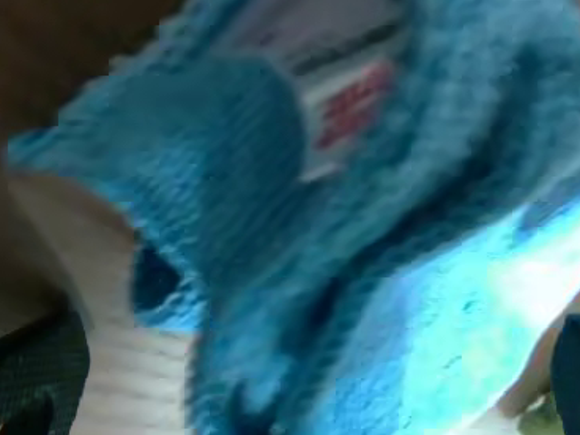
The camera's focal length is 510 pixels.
<question>Relative to the gripper's current aim, how far over and up or down is the cloth at (371, 284) in millimeters? Answer in a sentence.</question>
<answer>The alignment correction needed for the cloth at (371, 284) in the gripper's frame is 9 millimetres right and 26 millimetres up.</answer>
<question>Estimate the camera's range to the cloth at (371, 284). I need it in millimeters. Answer in a sentence.</question>
<answer>The estimated depth of the cloth at (371, 284) from the camera is 69 millimetres.</answer>
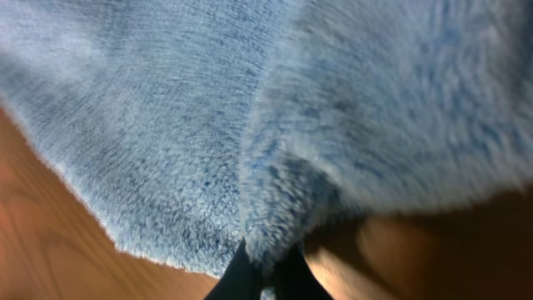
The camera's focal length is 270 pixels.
<question>Relative to the gripper's current aim, how far over and up or down is the cloth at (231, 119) in millimeters? Answer in a sentence.</question>
<answer>The alignment correction needed for the cloth in the gripper's frame is 14 millimetres left and 34 millimetres up.</answer>
<question>Estimate the camera's range to the cloth. I need it in millimeters. Answer in a sentence.</question>
<answer>The estimated depth of the cloth from the camera is 119 millimetres.</answer>
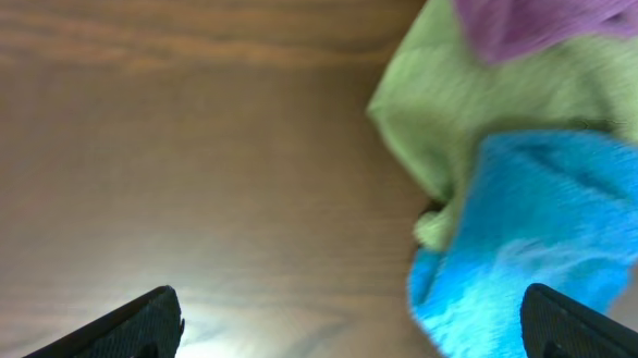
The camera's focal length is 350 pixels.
<question>Relative to the gripper's current aim, how far over and up or down is the green cloth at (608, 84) in millimeters? Answer in a sentence.</question>
<answer>The alignment correction needed for the green cloth in the gripper's frame is 152 millimetres right and 40 millimetres up.</answer>
<question>Estimate the camera's range to the green cloth. I need it in millimeters. Answer in a sentence.</question>
<answer>The estimated depth of the green cloth from the camera is 203 millimetres.</answer>
